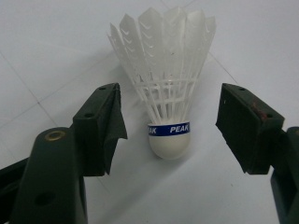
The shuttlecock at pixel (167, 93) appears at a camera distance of 4.3 inches.
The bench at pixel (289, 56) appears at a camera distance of 6.3 inches.
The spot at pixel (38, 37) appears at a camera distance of 5.8 inches.
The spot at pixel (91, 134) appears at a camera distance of 3.1 inches.
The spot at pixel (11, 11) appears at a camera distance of 6.0 inches.
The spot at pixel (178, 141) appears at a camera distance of 4.4 inches.
